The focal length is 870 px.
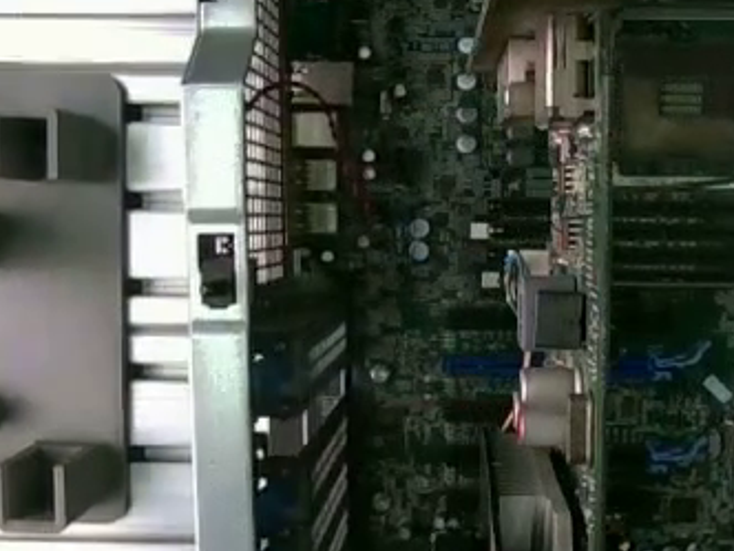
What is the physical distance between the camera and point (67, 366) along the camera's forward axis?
0.423 meters

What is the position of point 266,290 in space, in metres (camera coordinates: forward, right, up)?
(0.318, -0.035, -0.006)

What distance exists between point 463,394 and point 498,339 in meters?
0.030

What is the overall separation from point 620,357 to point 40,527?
264 mm

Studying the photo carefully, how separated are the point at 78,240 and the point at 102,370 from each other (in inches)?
2.40

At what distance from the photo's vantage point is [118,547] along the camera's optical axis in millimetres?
431

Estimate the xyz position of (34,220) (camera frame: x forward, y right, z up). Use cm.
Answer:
(42.0, -15.0, 2.5)

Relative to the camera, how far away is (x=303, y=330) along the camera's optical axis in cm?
29.1

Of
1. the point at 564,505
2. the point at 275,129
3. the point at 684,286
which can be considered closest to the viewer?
the point at 564,505

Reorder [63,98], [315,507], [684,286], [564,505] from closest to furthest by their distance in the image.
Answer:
[564,505] < [315,507] < [684,286] < [63,98]

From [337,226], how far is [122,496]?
0.168 m

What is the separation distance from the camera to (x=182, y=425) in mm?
422

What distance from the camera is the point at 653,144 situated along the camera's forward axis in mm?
363

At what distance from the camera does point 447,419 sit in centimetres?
38.5

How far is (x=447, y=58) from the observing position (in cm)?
37.5

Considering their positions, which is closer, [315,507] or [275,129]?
[315,507]

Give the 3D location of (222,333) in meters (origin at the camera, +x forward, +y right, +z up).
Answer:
(0.241, -0.038, -0.016)

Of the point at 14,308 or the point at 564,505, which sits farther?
the point at 14,308

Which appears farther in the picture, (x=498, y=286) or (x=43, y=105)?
(x=43, y=105)

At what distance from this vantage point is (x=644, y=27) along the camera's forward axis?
362mm

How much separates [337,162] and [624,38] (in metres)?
0.133

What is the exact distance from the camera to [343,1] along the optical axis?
0.380 metres

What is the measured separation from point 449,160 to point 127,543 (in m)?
0.240
